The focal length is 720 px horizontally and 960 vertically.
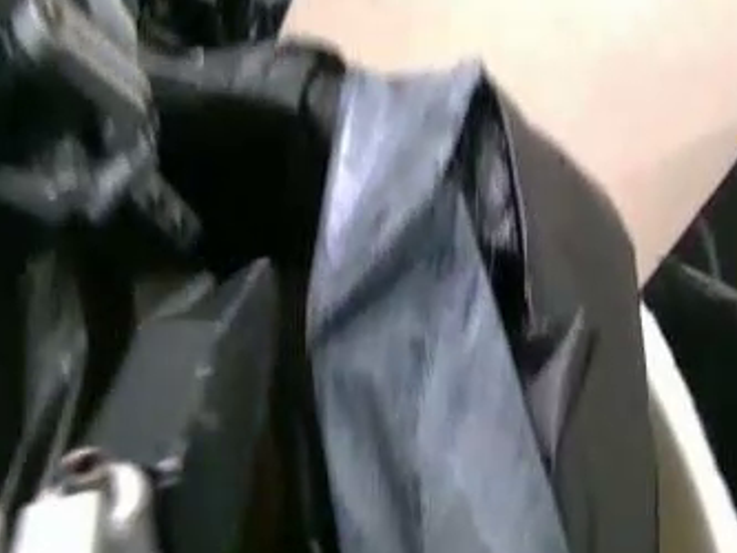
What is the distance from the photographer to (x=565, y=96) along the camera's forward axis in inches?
20.14

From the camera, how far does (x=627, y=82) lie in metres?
0.473

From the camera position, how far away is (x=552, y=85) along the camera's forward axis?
0.520 meters

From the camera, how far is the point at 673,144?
17.64 inches

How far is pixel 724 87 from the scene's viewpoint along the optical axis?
1.386ft

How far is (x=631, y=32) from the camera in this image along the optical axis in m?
0.470

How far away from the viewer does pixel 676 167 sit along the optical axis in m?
0.447

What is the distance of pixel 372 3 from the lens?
2.224ft
